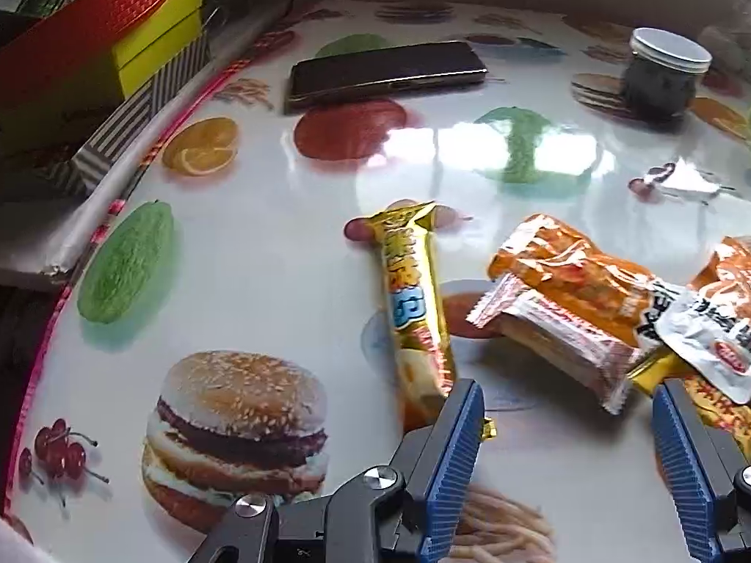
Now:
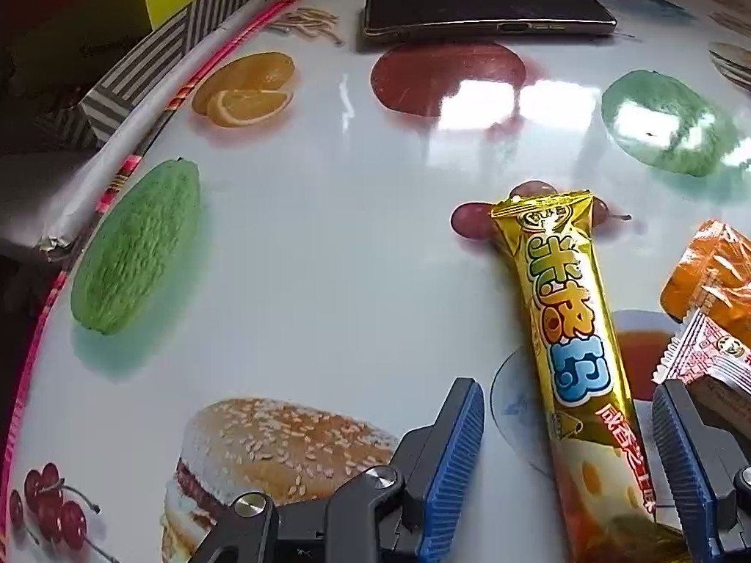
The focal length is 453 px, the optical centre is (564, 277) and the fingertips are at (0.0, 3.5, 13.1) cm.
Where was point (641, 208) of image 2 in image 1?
[483, 211]
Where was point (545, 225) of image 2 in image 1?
[397, 224]
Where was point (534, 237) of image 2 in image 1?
[388, 232]
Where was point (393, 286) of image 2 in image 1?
[303, 275]
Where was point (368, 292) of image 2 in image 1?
[286, 280]
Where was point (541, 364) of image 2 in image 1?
[389, 310]
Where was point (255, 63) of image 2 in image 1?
[208, 126]
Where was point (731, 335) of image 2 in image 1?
[537, 291]
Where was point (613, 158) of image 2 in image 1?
[465, 178]
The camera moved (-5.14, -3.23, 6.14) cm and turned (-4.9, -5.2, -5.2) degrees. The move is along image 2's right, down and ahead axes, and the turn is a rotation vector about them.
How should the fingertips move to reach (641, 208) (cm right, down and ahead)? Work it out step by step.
Match in image 1: (483, 211)
Lens distortion: small
Corrected for the turn = (483, 211) rotated by (4.9, 5.2, 5.2) degrees = (532, 167)
Parallax in x = 532 - 641 = -109 px
Pixels from centre = 532 - 564 = -32 px
Depth = (focal length * move right - pixels from centre * move ahead) / parallax = (453 * (-5.14) - (-32) * 6.14) / (-109) = (-2328.42 - (-196.48)) / (-109) = -2131.94 / (-109) = 19.6 cm
Right of the camera = (x - centre x) * depth / focal length = (641 - 564) * 19.6 / 453 = 3.3 cm
Down from the camera = (y - centre y) * depth / focal length = (208 - 277) * 19.6 / 453 = -3.0 cm
Offset = (right, down, depth) - fingertips = (3.3, -3.0, 19.6) - (0.0, 3.5, 13.1) = (3.3, -6.5, 6.5) cm
Between the fingers? no
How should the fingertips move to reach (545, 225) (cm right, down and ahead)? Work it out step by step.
Match in image 1: (397, 224)
Lens distortion: too large to triangulate
Depth ≈ 14.7 cm
Right of the camera = (x - centre x) * depth / focal length = (545 - 564) * 14.7 / 453 = -0.6 cm
Down from the camera = (y - centre y) * depth / focal length = (225 - 277) * 14.7 / 453 = -1.7 cm
Offset = (right, down, depth) - fingertips = (-0.6, -1.7, 14.7) - (0.0, 3.5, 13.1) = (-0.6, -5.2, 1.6) cm
Between the fingers? no
